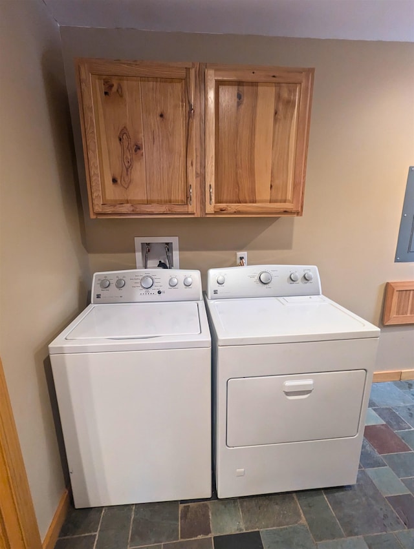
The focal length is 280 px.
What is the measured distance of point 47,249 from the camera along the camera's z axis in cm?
127

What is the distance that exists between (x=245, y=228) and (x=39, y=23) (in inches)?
56.1

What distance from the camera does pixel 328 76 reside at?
5.42 feet

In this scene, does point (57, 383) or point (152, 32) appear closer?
point (57, 383)

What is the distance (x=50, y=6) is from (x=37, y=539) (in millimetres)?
2295

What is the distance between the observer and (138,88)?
130 cm

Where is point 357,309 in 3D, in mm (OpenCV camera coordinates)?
(1112, 261, 2070)

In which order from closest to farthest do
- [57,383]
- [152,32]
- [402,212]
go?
[57,383]
[152,32]
[402,212]

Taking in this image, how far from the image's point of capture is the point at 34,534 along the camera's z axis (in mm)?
1035

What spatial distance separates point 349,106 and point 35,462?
2.42 metres

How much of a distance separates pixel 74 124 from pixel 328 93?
4.90ft

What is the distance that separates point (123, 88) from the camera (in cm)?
129

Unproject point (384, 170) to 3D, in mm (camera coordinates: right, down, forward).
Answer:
(1164, -680, 1835)

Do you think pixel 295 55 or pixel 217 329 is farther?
pixel 295 55

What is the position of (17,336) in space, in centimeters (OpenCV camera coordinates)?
(-68, 22, 100)

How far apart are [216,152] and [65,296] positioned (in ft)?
3.49

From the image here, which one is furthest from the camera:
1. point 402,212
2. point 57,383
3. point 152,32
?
point 402,212

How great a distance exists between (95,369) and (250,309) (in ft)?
2.57

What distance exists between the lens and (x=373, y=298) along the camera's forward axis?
2.07 metres

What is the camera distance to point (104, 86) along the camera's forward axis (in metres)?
1.28

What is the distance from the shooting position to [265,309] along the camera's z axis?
57.9 inches

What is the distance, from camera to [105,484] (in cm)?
129
